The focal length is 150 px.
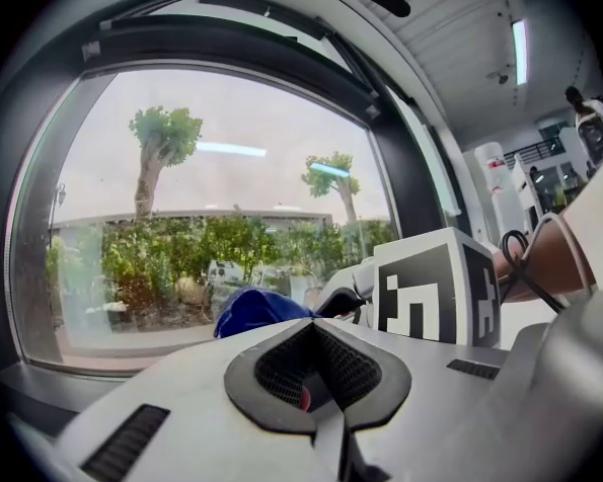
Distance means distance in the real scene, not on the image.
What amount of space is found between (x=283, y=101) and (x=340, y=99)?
188 mm

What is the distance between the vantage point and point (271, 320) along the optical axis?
0.141 meters

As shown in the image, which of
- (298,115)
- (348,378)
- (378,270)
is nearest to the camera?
(348,378)

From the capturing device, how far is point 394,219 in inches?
16.58

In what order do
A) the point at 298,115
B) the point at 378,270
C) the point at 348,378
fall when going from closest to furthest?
the point at 348,378
the point at 378,270
the point at 298,115

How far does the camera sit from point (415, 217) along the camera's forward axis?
37.3 cm

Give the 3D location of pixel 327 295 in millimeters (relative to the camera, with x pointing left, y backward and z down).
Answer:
(-31, -176, 65)

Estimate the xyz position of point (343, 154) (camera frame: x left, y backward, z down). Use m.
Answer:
(-0.118, -0.398, -0.251)

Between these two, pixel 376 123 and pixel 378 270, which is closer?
pixel 378 270

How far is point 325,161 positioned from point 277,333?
39.1 centimetres

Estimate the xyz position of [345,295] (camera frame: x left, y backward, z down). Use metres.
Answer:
(-0.047, -0.155, 0.059)

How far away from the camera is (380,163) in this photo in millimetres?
441

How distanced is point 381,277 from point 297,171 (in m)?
0.302

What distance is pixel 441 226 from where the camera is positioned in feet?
1.030

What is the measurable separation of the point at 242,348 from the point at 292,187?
30.2cm

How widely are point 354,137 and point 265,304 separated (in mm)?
538

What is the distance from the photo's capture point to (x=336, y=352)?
0.076 meters

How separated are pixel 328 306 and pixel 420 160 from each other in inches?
18.33

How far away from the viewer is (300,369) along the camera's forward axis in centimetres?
8.6

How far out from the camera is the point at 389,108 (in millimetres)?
370

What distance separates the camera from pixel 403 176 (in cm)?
38.6

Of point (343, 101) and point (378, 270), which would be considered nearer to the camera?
point (378, 270)
